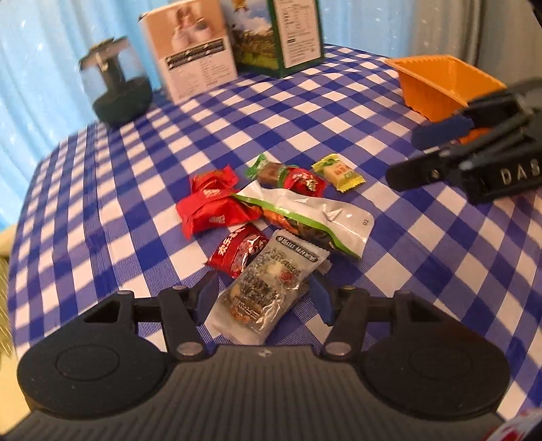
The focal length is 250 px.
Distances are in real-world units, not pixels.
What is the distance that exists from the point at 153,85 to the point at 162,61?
0.573 ft

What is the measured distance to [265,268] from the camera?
0.163 meters

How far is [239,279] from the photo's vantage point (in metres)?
0.162

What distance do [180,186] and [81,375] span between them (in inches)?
9.02

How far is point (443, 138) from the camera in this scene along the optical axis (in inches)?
5.80

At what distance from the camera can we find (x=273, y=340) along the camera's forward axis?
15.0 centimetres

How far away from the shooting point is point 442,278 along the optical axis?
0.502 ft

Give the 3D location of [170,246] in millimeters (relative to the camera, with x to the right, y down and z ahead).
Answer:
(-81, 27, 210)

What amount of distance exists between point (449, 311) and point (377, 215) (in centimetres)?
10.1

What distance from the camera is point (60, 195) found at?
0.969 ft

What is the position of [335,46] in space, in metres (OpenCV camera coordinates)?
(0.179, -0.417, 0.510)

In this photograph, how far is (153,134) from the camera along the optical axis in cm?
34.7

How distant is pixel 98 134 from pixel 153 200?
306 millimetres

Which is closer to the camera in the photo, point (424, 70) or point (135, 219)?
point (135, 219)

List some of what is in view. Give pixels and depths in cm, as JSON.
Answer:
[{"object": "long white-and-green pouch", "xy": [311, 217], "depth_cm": 18.0}, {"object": "small red sweet", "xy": [303, 179], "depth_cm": 21.1}, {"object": "red wrappers", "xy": [209, 207], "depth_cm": 20.1}, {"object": "green-ended toffee", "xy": [267, 169], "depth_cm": 23.6}, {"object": "yellow candy", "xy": [339, 172], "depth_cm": 22.2}, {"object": "dark red candy", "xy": [239, 249], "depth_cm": 18.4}]

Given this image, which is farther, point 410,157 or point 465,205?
point 410,157

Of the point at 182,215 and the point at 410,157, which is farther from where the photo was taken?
the point at 410,157

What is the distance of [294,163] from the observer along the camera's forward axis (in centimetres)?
25.4
